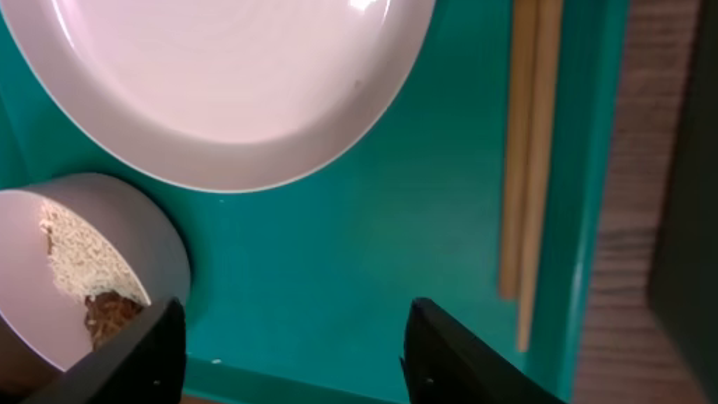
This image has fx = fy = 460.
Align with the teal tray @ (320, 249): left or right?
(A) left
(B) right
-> B
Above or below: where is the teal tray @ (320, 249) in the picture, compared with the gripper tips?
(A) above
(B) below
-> A
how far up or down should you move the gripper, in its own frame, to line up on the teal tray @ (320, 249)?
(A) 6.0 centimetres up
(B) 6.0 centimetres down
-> B
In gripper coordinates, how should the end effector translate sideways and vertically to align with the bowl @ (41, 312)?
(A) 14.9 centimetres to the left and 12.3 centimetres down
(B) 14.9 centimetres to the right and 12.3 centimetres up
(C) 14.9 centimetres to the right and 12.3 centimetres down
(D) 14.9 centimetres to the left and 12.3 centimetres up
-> A
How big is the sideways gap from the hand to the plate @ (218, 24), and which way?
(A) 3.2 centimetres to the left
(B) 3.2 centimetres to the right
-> A
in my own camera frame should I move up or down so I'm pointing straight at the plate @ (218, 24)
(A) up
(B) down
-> A
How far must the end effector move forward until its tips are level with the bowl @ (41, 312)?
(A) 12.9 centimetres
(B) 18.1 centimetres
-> A
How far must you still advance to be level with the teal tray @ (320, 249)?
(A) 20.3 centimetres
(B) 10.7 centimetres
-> B
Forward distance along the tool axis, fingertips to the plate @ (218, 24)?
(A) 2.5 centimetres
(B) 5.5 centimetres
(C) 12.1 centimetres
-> C
